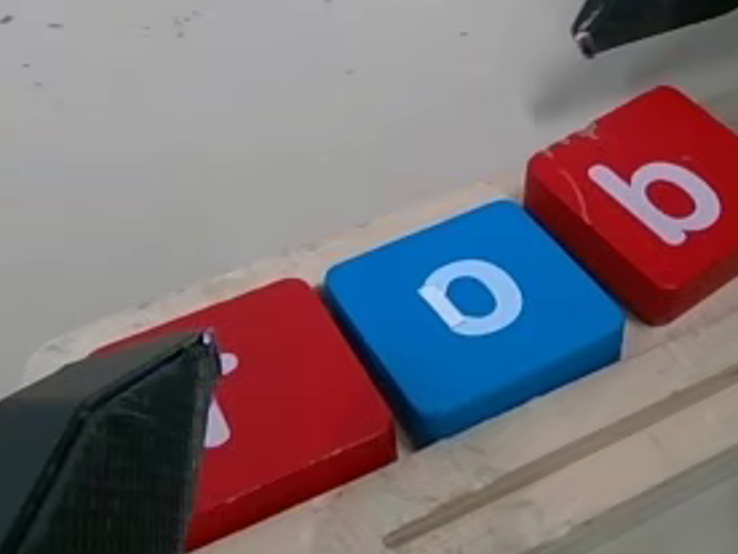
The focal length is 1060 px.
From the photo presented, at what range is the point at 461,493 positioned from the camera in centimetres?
12.7

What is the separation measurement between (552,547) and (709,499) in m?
0.023

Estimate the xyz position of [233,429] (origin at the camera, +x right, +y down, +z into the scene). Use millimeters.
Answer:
(-16, 19, 131)

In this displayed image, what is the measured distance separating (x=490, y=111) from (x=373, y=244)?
43 mm

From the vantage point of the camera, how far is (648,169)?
15.4 centimetres

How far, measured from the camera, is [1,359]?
6.02 inches

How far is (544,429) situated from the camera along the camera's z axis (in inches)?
5.19

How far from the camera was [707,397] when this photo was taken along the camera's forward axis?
0.445 feet

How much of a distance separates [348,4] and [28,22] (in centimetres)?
6.4

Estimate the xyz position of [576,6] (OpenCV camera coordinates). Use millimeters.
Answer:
(42, -55, 211)

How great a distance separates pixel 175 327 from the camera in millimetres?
145

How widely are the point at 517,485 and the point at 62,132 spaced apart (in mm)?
109

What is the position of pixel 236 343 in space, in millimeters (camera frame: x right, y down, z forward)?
(-17, 9, 141)

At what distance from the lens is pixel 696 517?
0.127m

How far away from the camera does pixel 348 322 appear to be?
0.142m

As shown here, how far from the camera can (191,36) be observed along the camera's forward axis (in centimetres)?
21.3

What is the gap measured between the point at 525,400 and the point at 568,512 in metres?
0.016

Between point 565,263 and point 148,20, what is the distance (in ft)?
0.373
